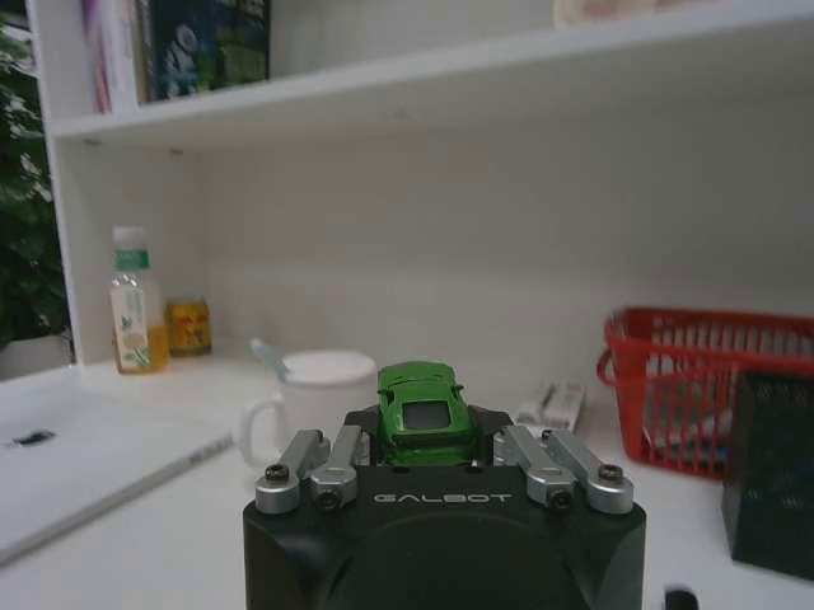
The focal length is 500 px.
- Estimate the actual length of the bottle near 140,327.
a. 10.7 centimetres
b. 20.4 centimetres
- b
